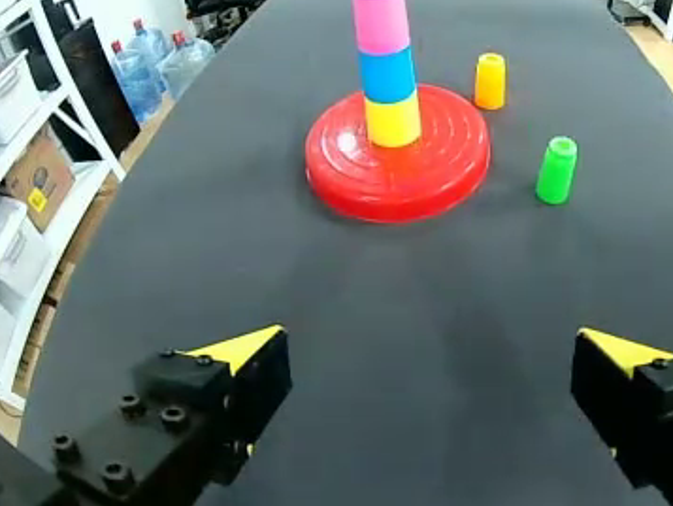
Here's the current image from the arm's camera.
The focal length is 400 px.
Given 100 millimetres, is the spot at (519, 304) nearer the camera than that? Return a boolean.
false
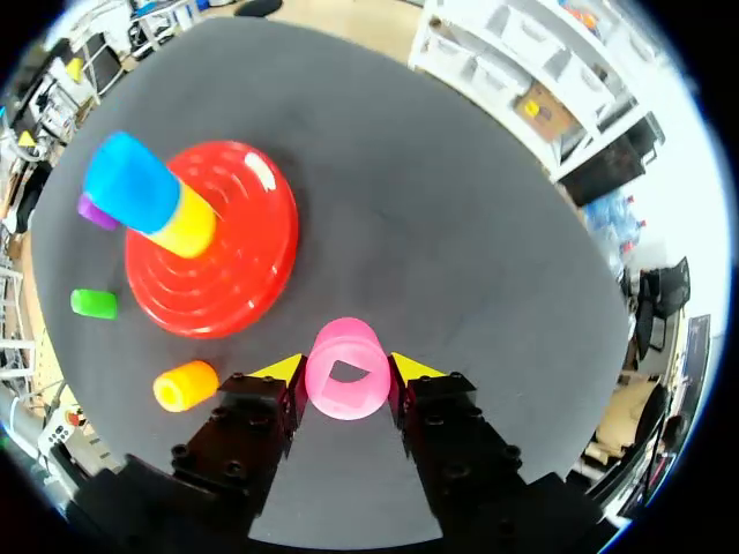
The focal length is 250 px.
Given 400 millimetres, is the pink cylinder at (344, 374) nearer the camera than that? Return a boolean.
true
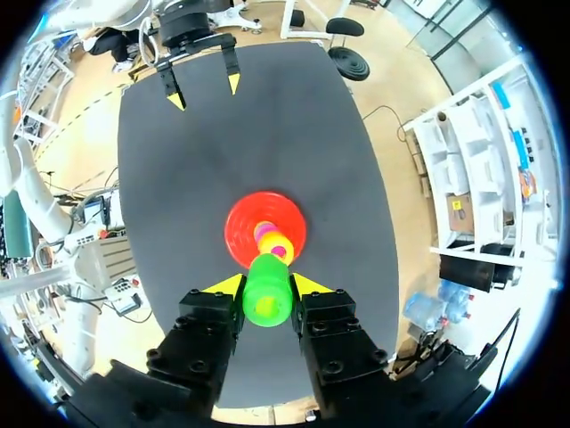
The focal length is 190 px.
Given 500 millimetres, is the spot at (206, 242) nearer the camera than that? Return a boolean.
true
